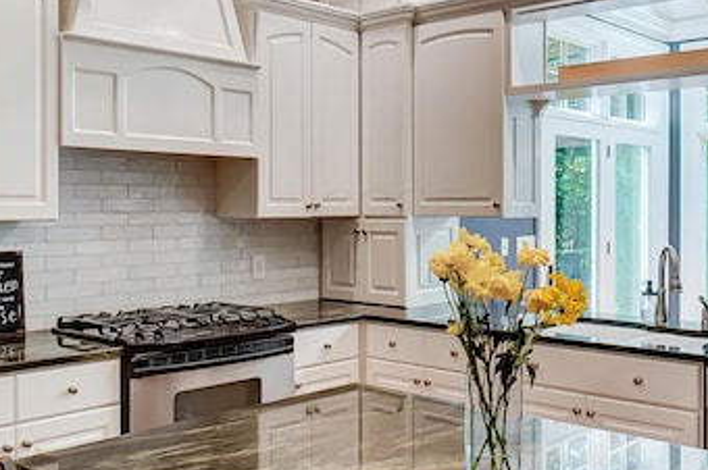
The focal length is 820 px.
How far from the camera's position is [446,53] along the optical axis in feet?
13.5

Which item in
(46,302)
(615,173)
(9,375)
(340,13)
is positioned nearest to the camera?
(9,375)

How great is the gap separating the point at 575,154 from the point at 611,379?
3.02 metres

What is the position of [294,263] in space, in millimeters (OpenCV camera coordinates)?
(-316, 152, 4593)

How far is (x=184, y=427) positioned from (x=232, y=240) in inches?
88.1

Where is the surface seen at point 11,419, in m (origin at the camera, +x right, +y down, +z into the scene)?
(-1.13, 0.61, 2.92)

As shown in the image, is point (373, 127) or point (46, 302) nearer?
point (46, 302)

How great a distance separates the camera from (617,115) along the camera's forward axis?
6.26m

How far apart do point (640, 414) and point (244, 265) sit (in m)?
2.18

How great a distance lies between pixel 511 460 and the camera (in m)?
1.59

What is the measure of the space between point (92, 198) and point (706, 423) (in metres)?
2.71

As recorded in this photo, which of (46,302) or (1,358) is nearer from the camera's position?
(1,358)

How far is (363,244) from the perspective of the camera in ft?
14.7

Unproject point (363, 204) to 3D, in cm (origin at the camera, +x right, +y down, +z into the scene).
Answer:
(6, -16, 445)

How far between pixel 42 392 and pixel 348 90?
7.19 feet

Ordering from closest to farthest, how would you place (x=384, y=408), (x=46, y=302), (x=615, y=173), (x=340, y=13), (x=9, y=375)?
(x=384, y=408) < (x=9, y=375) < (x=46, y=302) < (x=340, y=13) < (x=615, y=173)

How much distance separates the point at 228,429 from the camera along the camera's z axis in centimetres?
208

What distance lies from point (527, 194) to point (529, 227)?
1.25 meters

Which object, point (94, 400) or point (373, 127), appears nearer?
point (94, 400)

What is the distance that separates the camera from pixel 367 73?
14.5 ft

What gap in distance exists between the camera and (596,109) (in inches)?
235

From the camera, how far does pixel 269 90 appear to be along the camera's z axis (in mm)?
4040

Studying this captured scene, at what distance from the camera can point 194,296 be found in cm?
414
